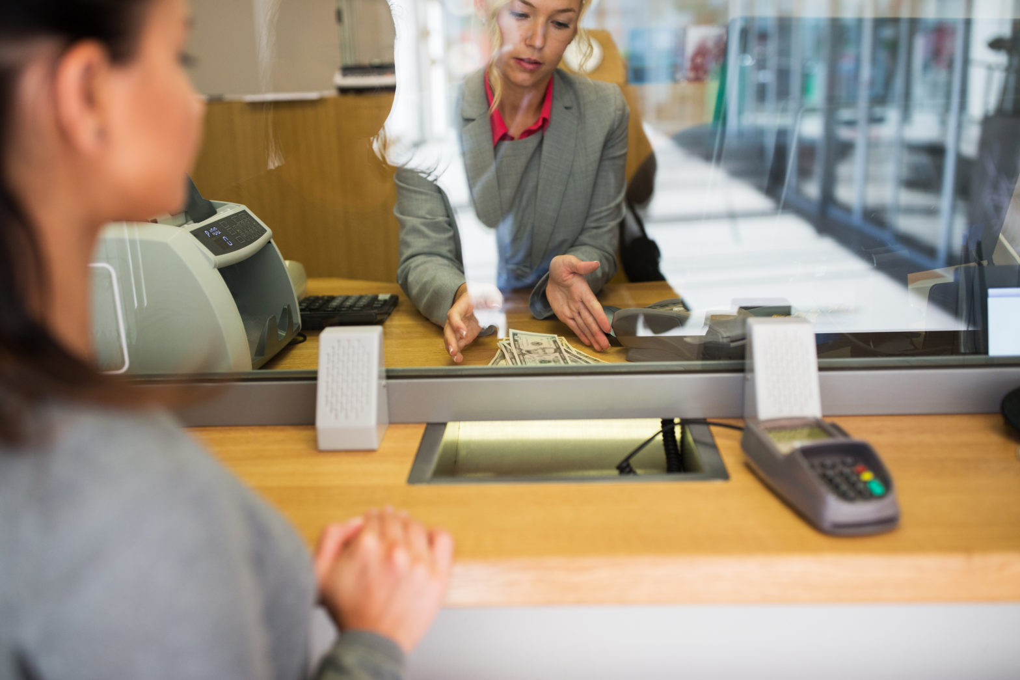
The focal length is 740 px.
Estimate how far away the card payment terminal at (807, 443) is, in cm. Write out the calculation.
Opposite edges: (748, 318), (862, 535)
Physical span ≈ 28.2 cm
Span in the image = √((862 - 748)² + (535 - 318)²) = 245 px
Distance from the camera = focal length · physical span / span in the image = 740 · 28.2 / 245 = 85.2 cm
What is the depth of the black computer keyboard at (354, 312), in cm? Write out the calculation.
Opposite edges: (299, 308), (396, 305)
Physical span ≈ 14.4 cm
Span in the image = √((396 - 299)² + (308 - 305)²) = 97 px
Distance from the camera = focal length · physical span / span in the image = 740 · 14.4 / 97 = 109.9 cm
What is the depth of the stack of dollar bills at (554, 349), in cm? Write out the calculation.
Opposite edges: (490, 361), (605, 362)
Physical span ≈ 16.9 cm
Span in the image = √((605 - 490)² + (362 - 361)²) = 115 px
Distance from the camera = focal length · physical span / span in the image = 740 · 16.9 / 115 = 108.7 cm
